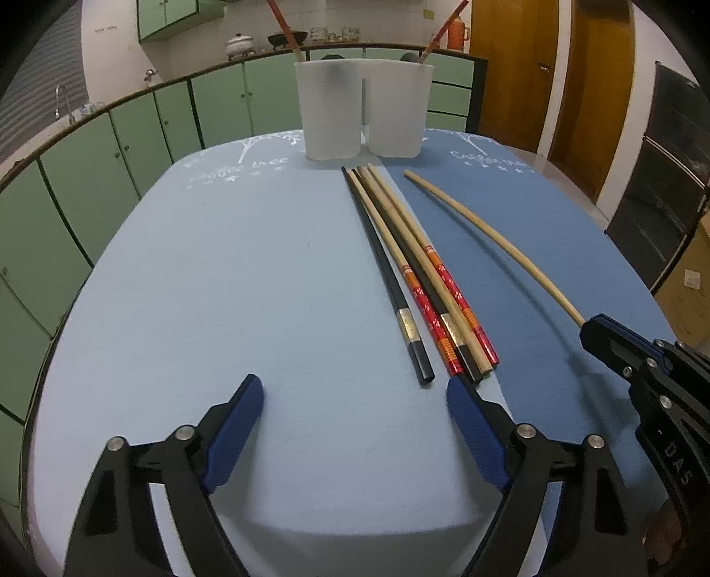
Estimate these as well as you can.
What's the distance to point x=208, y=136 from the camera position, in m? The camera is 1.646m from point x=208, y=136.
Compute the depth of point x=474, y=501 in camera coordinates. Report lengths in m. Roughly 0.083m from the viewpoint.
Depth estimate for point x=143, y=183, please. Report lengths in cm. Looks like 113.3cm.
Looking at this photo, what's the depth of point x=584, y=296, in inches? Somewhere near 6.0in.
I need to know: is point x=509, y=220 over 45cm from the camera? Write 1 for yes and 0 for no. 0
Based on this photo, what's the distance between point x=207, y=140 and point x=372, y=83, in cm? Close to 217.5cm.
